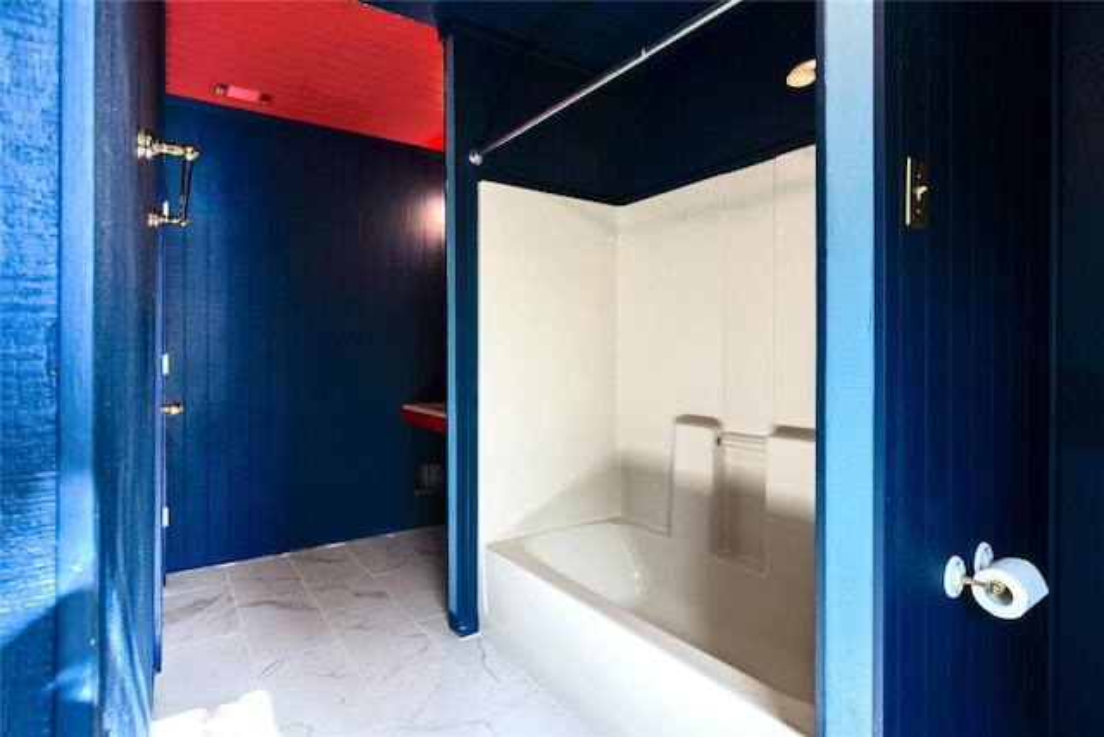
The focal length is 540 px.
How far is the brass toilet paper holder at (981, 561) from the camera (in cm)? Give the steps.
Edge pixels: (943, 588), (1007, 588)
Physical size ~ 12.9 cm
Size in the image = 1007 - 943 = 64 px
Depth = focal length * physical size / size in the image = 540 * 12.9 / 64 = 108.8 cm
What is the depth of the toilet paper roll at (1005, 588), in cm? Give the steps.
Edge pixels: (981, 607), (1037, 568)
Physical size ~ 13.6 cm
Size in the image = sqrt((1037 - 981)**2 + (607 - 568)**2) = 68 px
Depth = focal length * physical size / size in the image = 540 * 13.6 / 68 = 108.0 cm
